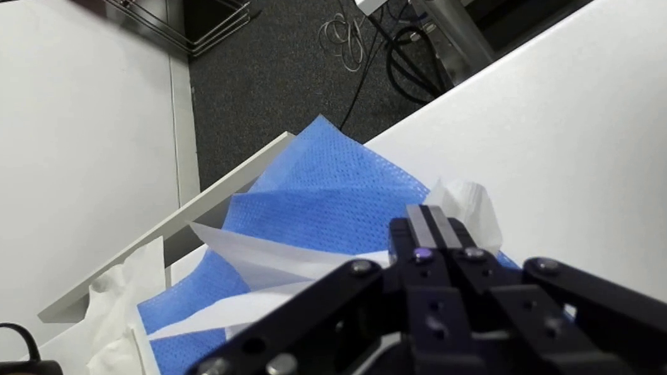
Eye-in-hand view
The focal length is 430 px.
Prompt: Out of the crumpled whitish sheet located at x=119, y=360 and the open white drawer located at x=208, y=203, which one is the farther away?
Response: The open white drawer

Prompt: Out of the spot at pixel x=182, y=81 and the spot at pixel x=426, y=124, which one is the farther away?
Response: The spot at pixel x=182, y=81

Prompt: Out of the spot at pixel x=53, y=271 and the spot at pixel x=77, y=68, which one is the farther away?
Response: The spot at pixel x=77, y=68

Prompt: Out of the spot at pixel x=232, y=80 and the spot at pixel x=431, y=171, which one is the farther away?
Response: The spot at pixel x=232, y=80

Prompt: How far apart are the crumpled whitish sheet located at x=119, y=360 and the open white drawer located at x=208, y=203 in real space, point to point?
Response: About 0.6ft

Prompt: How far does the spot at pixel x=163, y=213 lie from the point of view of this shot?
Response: About 5.9ft

